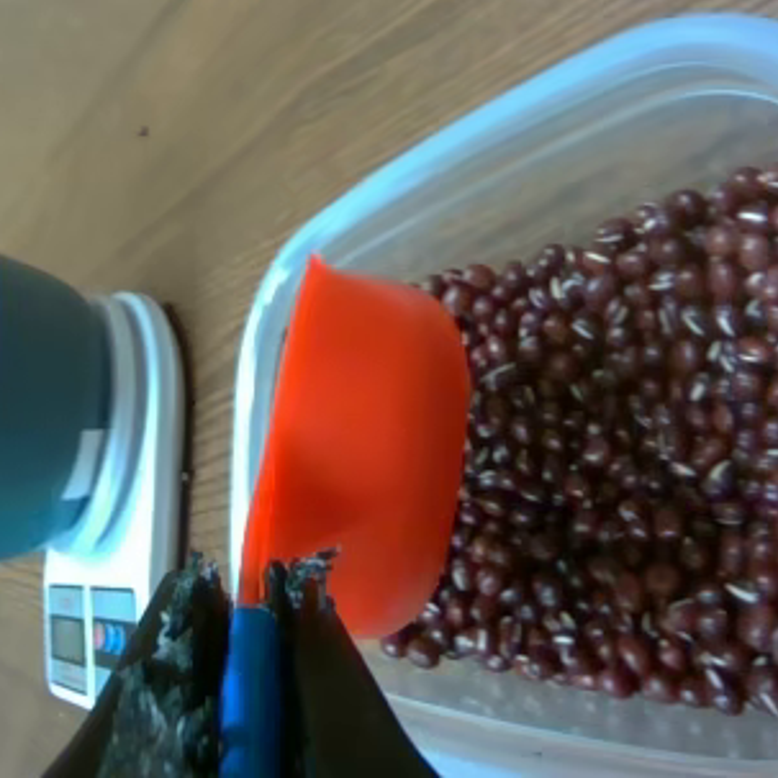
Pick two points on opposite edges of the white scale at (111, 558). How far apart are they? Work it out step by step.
Actual size ≈ 21.2 cm
Opposite edges: (84, 707), (159, 308)
Size in the image = sqrt((159 - 84)^2 + (707 - 308)^2) = 406 px
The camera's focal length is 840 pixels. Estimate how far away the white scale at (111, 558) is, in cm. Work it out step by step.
Distance = focal length * actual size / size in the image = 840 * 21.2 / 406 = 43.9 cm
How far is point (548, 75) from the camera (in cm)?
14.2
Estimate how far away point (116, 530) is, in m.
0.411
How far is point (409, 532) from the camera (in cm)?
12.3
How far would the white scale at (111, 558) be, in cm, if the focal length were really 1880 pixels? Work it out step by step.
Distance = focal length * actual size / size in the image = 1880 * 21.2 / 406 = 98.2 cm
